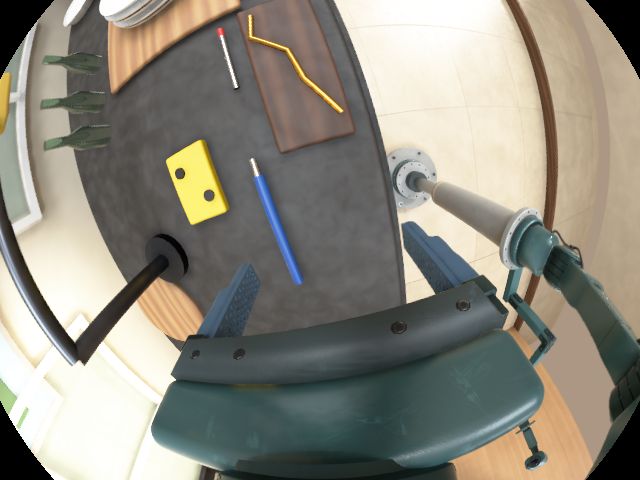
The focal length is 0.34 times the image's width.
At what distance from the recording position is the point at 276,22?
0.220 metres

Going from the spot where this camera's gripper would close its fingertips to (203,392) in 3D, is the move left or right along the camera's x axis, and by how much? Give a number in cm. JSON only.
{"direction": "left", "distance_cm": 3.9}

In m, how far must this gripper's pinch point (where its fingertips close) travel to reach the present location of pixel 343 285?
0.309

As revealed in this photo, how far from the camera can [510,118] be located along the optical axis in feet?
3.186

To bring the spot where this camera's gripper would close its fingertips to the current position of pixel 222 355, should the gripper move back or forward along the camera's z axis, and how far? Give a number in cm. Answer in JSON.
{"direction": "back", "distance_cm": 9.1}

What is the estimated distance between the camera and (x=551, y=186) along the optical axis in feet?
3.570

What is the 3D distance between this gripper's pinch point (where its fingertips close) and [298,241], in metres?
0.255

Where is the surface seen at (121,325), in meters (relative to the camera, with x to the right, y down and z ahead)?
(-1.070, 0.461, 0.746)

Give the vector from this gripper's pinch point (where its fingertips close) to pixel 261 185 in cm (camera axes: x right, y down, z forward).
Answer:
(-10.1, -10.1, 18.6)

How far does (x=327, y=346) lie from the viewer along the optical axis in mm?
56

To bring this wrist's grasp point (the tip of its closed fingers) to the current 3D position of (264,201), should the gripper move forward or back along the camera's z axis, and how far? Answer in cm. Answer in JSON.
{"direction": "forward", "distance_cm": 19.8}

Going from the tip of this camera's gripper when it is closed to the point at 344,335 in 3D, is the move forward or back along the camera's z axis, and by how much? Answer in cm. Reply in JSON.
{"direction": "back", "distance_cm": 9.4}

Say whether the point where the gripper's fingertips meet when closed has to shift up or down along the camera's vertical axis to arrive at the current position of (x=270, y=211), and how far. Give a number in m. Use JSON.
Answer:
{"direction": "up", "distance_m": 0.060}

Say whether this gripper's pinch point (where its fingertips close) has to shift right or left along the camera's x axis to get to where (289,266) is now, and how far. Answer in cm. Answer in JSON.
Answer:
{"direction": "left", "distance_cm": 6.2}

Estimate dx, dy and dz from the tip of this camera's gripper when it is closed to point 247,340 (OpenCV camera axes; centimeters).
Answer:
(-2.9, 2.3, -8.7)

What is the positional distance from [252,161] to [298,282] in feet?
0.793

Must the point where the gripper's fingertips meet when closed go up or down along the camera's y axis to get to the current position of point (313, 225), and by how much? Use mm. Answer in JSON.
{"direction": "up", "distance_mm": 37}

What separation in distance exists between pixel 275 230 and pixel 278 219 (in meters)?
0.020

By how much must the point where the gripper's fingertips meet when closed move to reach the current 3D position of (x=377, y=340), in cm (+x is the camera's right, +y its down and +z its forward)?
(1.1, 1.6, -10.0)
